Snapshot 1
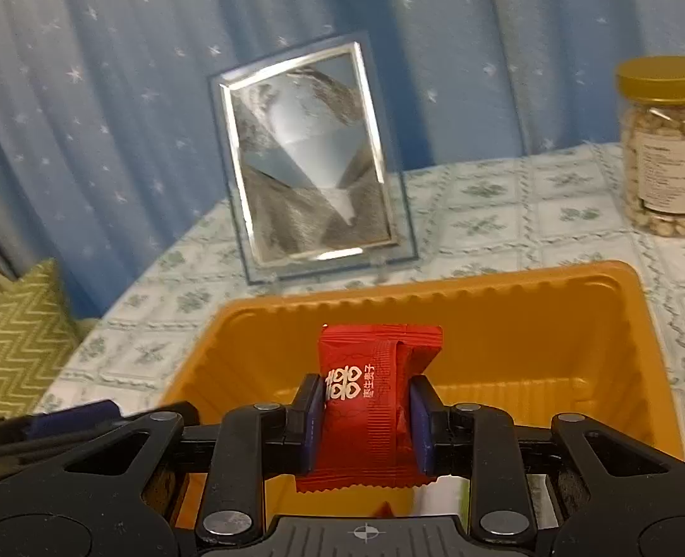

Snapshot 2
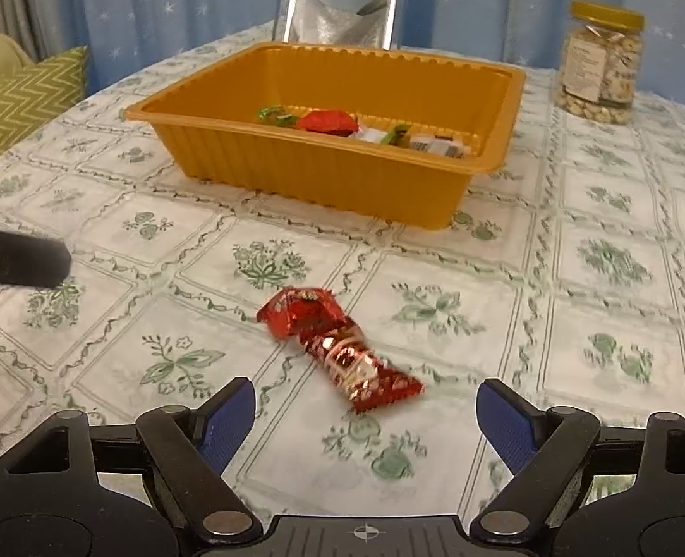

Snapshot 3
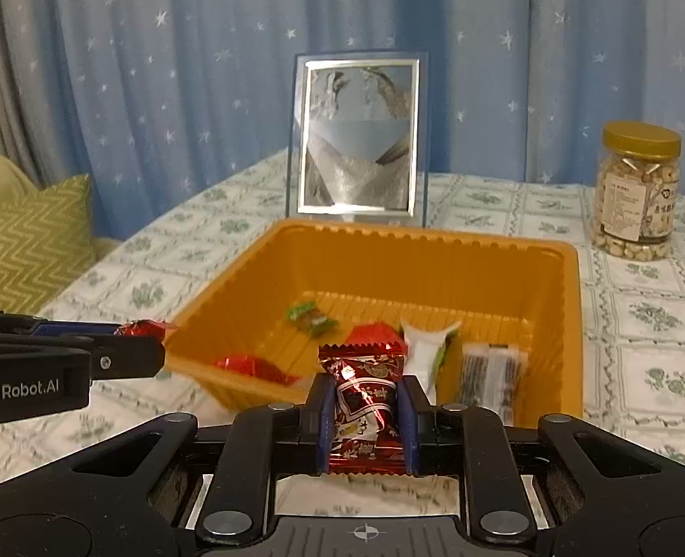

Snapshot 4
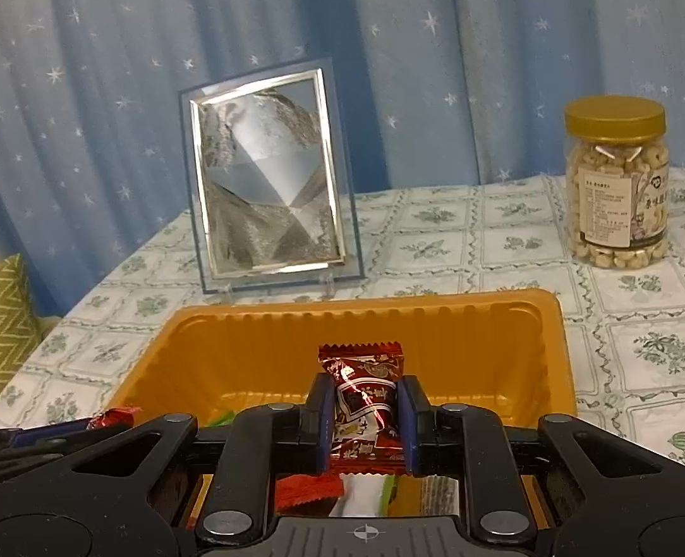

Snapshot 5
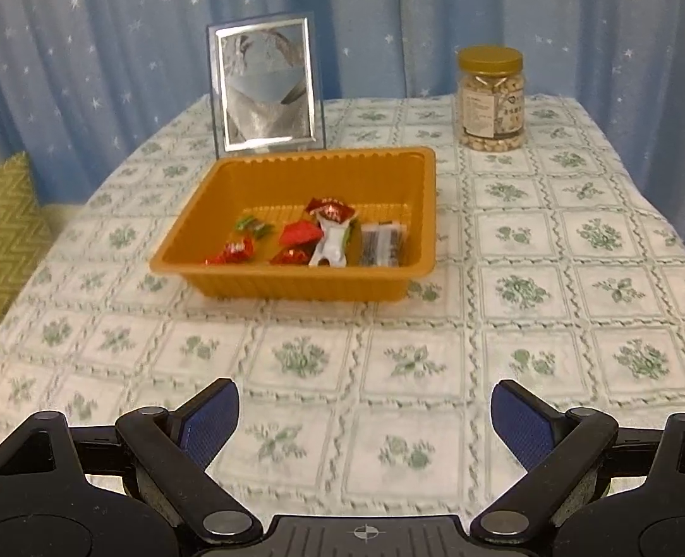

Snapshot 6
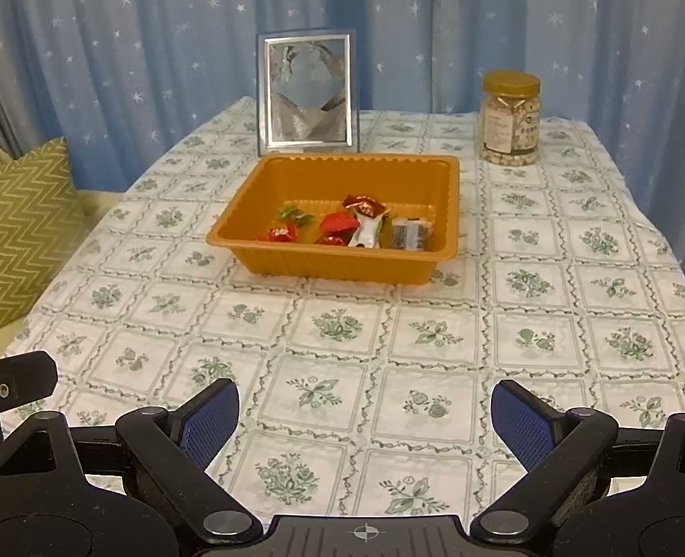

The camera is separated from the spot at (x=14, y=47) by 104 centimeters.
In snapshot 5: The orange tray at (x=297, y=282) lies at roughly 44 centimeters from the camera.
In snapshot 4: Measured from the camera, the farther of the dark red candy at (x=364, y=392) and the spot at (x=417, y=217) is the spot at (x=417, y=217).
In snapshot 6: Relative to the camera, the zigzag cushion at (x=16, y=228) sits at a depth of 97 centimeters.
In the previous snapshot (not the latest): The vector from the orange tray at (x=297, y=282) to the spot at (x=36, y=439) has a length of 36 centimeters.
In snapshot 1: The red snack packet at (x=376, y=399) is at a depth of 13 centimeters.
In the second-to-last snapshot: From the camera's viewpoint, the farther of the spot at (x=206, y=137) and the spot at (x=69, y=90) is the spot at (x=69, y=90).
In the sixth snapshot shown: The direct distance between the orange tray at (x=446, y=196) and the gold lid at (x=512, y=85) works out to 26 centimeters.
